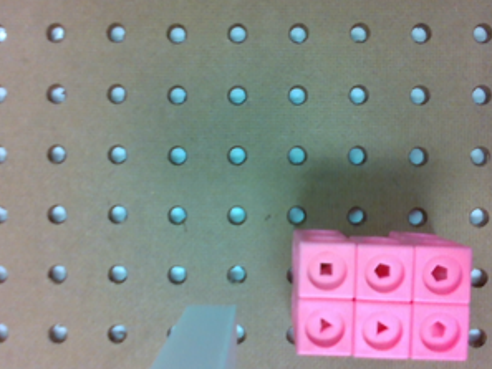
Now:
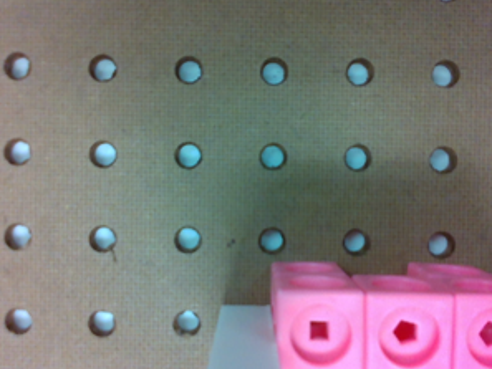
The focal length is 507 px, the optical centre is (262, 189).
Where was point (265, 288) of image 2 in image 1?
[291, 249]
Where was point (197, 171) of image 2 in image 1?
[244, 166]
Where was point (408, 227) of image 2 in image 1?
[394, 205]
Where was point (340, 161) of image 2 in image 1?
[345, 158]
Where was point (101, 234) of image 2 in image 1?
[176, 212]
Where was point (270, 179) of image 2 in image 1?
[295, 171]
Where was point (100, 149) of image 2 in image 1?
[175, 152]
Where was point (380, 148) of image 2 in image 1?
[373, 148]
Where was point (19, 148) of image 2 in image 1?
[118, 151]
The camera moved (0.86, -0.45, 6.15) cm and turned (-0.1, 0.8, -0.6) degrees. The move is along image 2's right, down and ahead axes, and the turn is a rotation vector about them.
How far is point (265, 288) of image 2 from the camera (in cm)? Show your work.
Match in image 1: (291, 249)
Lens distortion: small
With the camera's turn undone = (291, 249) rotated by (0.1, -0.8, 0.6) degrees = (283, 248)
Disparity in y = 248 - 288 = -40 px
Pixels from centre = 248 - 189 = 59 px
Depth = (focal length × move down - pixels from centre × move ahead) / disparity = (507 × (-0.45) - 59 × 6.15) / (-40) = (-228.15 - 362.85) / (-40) = -591 / (-40) = 14.8 cm
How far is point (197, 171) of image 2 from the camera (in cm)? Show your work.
Match in image 1: (244, 166)
Lens distortion: small
With the camera's turn undone = (244, 166) rotated by (0.1, -0.8, 0.6) degrees = (237, 165)
Disparity in x = 237 - 197 = 40 px
Pixels from centre = 237 - 262 = -25 px
Depth = (focal length × move right - pixels from centre × move ahead) / disparity = (507 × 0.86 - (-25) × 6.15) / 40 = (436.02 - (-153.75)) / 40 = 589.77 / 40 = 14.7 cm
